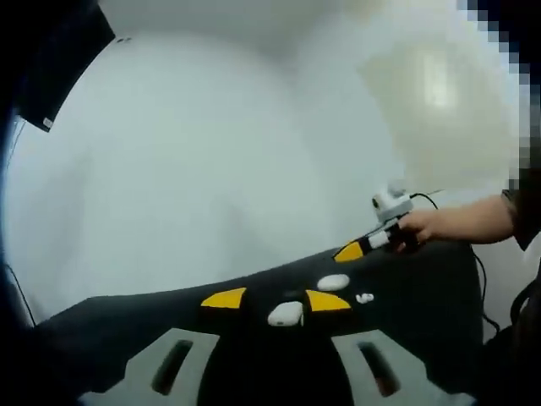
Of the surface at (172, 304) and the surface at (337, 311), which has the smaller depth? The surface at (337, 311).
What's the as-the-crow-flies distance from the surface at (363, 151) to the surface at (304, 64)? (Unit: centimetres) 82.0 cm.
Can you estimate how far the surface at (337, 311) is from the surface at (170, 134)? (Unit: centimetres) 76.6 cm.
From the camera, how far is the surface at (304, 64)? (Unit: centimetres) 97.5 cm.
How long would a straight line from the surface at (326, 221) to the surface at (172, 304) be? (Unit: centimetres) 86.9 cm.
Which of these is closer to the viewer: the surface at (368, 289) or the surface at (326, 221)? The surface at (368, 289).
